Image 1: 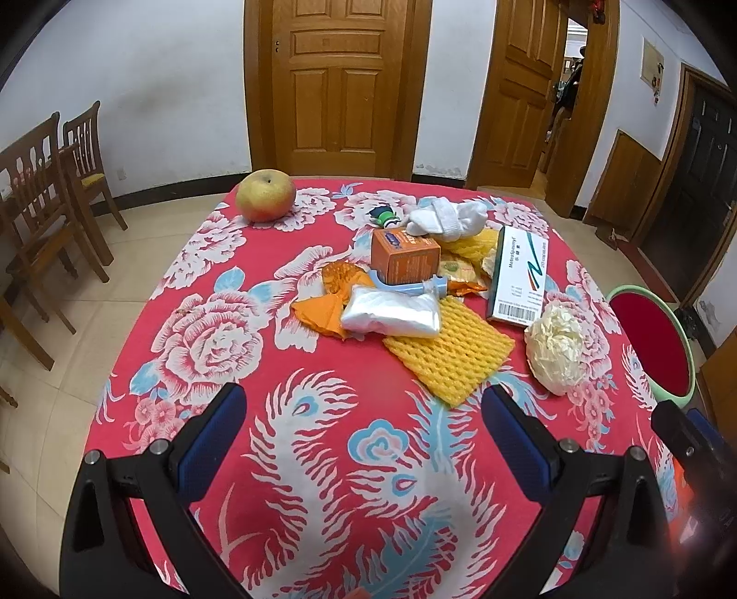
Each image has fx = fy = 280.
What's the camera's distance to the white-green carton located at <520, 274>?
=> 22.7 centimetres
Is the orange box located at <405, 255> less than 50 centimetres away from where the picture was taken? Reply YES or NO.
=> YES
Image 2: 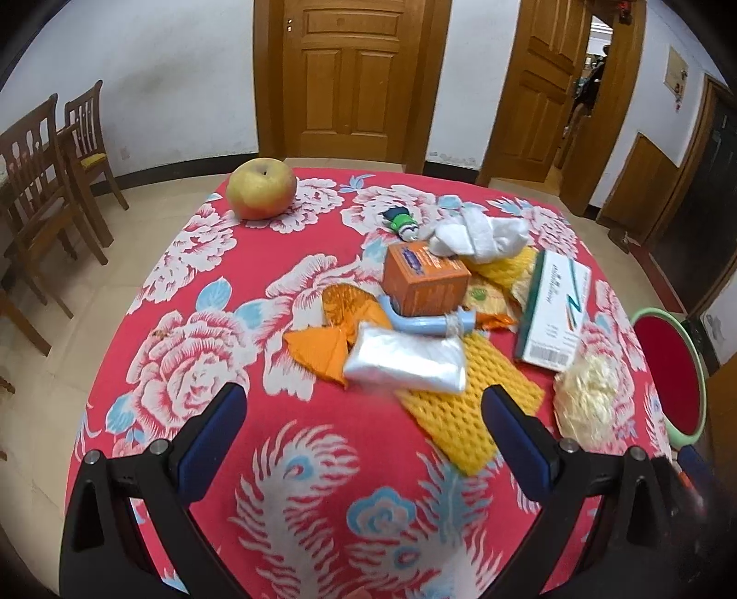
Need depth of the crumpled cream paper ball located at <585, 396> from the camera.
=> 14.1 centimetres
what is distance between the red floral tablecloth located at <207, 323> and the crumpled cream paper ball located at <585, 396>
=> 28.2 centimetres
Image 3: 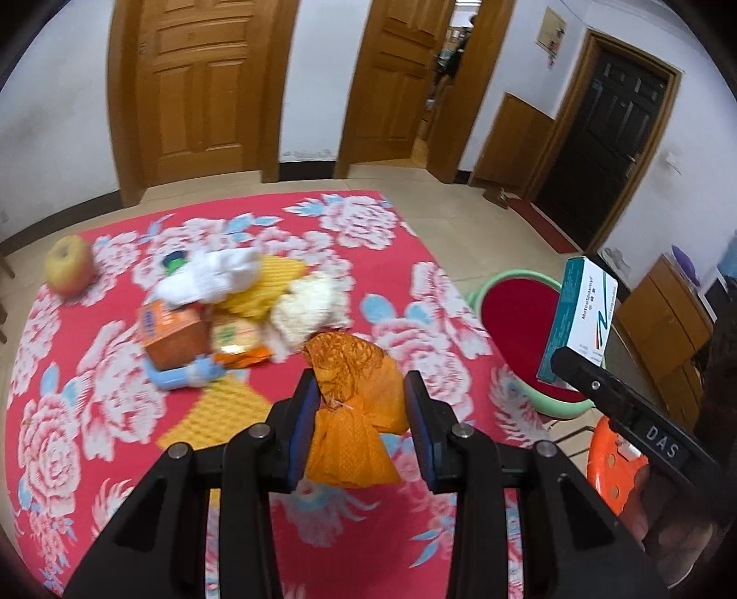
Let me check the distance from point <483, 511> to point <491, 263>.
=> 151.2 centimetres
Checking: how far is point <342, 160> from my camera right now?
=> 158.2 centimetres
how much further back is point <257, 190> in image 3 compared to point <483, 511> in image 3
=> 136.9 centimetres
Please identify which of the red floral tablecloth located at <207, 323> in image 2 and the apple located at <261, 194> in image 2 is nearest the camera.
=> The red floral tablecloth
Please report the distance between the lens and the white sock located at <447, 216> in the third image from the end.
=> 23.6 centimetres
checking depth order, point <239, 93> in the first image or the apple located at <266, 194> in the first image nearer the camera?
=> The apple located at <266, 194> in the first image
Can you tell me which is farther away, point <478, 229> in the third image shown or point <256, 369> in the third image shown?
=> Point <478, 229> in the third image shown
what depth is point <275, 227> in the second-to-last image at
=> 27.9 centimetres
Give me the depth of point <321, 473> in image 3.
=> 9.3 centimetres
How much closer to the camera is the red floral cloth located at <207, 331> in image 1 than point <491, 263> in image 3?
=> 117.3 centimetres
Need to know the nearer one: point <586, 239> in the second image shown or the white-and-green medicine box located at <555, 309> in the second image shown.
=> The white-and-green medicine box located at <555, 309> in the second image shown
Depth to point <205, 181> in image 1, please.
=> 151.8 centimetres
